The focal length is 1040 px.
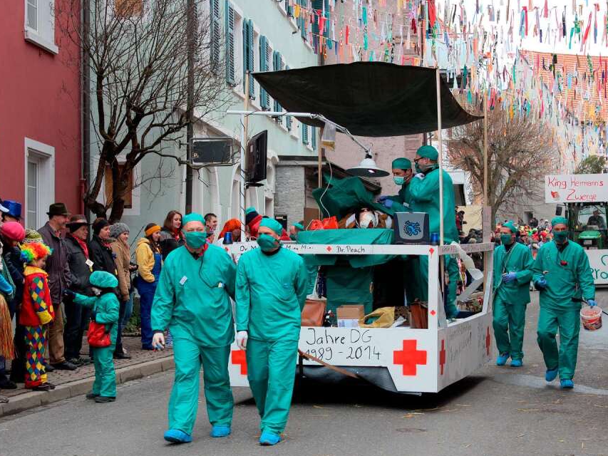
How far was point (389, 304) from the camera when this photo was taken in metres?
11.1

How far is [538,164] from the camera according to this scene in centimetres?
5251

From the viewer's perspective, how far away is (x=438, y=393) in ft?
36.3

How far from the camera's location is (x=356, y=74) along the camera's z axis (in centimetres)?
1107

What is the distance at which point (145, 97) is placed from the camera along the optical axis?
17.1 m

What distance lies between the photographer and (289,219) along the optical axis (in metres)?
29.7

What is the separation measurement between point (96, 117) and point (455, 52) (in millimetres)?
12369

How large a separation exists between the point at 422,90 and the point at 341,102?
1.17m

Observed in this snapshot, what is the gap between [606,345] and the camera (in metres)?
16.0

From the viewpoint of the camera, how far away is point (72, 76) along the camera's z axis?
59.2ft

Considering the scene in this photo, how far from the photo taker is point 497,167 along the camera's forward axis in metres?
52.1

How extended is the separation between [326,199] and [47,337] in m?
3.71

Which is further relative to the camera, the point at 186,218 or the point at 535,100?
the point at 535,100

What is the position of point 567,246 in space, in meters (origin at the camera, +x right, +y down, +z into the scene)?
(2.98, 0.21, 11.68)

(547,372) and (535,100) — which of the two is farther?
(535,100)

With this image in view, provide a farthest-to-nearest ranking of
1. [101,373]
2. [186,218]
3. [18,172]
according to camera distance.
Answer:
1. [18,172]
2. [101,373]
3. [186,218]

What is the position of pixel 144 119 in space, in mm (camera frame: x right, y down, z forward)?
(-2981, -2030, 19438)

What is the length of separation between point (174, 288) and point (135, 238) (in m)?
11.9

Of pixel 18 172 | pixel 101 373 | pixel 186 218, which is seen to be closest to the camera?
pixel 186 218

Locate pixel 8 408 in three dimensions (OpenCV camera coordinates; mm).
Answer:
(-2775, 1696, 9786)

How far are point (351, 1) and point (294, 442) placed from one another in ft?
115

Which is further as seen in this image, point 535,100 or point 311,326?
point 535,100

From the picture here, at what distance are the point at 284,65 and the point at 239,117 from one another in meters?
6.06
